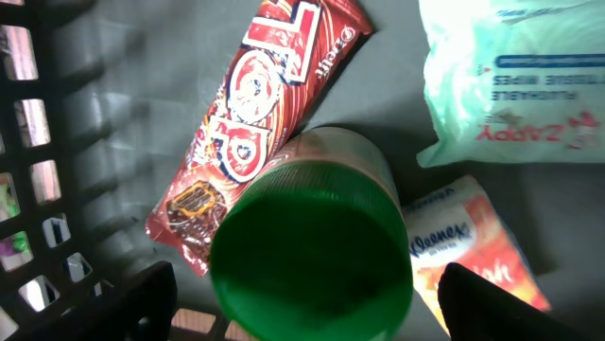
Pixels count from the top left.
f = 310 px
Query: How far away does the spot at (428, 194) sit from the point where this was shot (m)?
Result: 0.162
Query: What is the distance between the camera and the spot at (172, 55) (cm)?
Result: 16.4
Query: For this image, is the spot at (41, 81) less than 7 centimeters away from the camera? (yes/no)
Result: no
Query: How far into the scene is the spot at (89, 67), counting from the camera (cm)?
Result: 17.2
